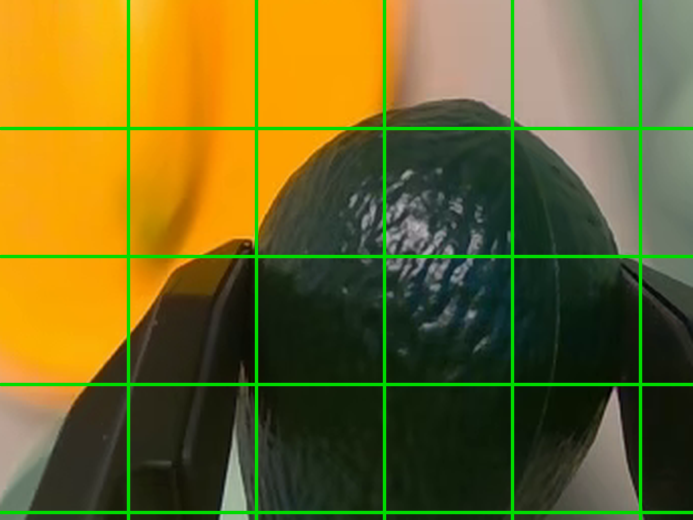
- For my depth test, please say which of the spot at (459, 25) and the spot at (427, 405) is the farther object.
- I'd go with the spot at (459, 25).
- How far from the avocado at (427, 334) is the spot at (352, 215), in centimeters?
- Approximately 1.9 centimetres.
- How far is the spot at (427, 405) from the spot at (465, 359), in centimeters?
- About 0.8 centimetres.
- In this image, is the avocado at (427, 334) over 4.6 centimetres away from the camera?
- Yes
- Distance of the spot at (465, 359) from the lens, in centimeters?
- Depth: 9.8 centimetres.
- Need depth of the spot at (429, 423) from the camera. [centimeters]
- I'd estimate 10.0 centimetres.
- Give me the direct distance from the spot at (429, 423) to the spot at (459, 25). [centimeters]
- Roughly 14.9 centimetres.
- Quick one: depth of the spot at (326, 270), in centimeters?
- It's 10.6 centimetres away.
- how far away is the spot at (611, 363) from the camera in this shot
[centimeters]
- Somewhere near 11.0 centimetres.
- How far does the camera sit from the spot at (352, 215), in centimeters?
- The spot at (352, 215) sits about 10.7 centimetres away.
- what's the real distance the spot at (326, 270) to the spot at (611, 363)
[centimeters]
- Estimated: 4.1 centimetres.
